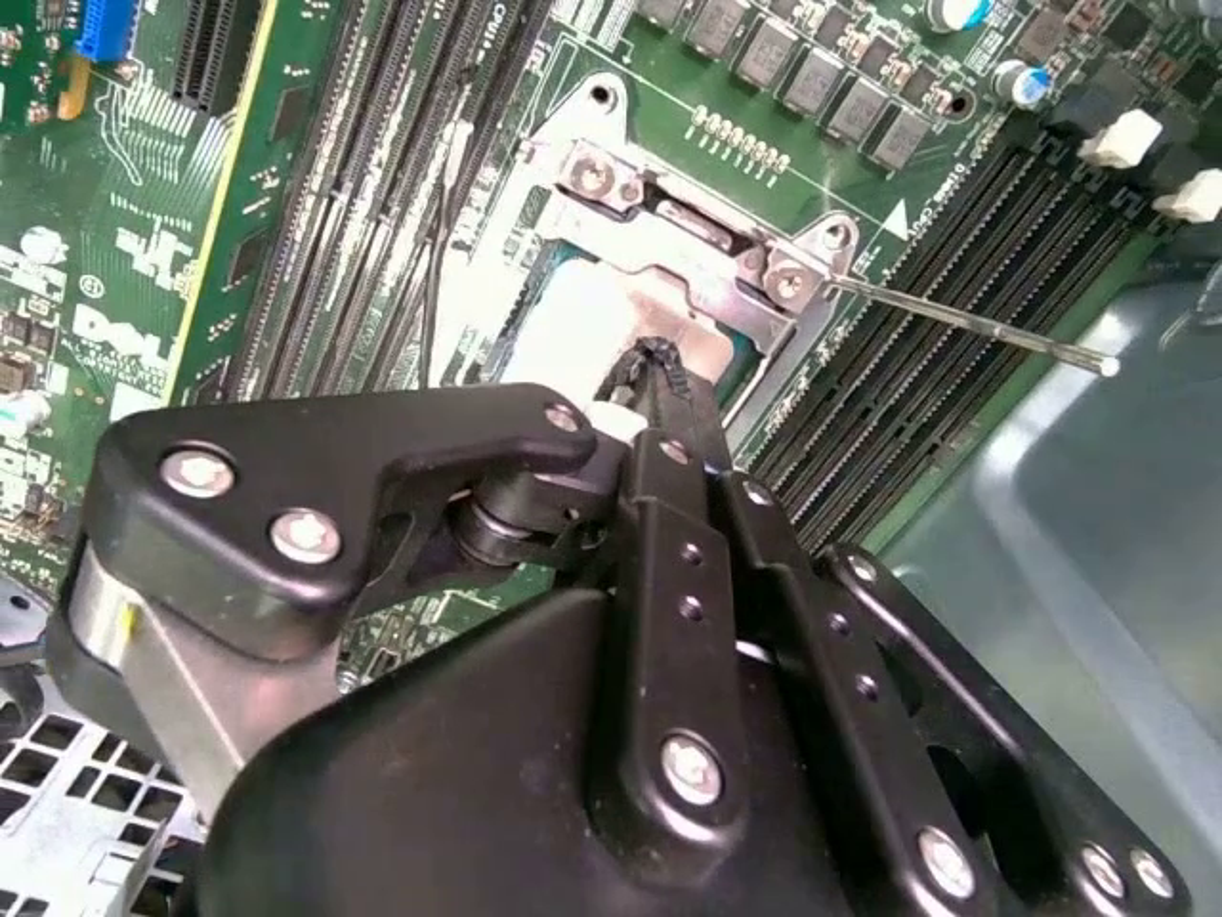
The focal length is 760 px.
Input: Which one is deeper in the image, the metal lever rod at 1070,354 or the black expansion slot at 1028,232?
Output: the black expansion slot
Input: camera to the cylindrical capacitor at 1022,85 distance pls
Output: 139 mm
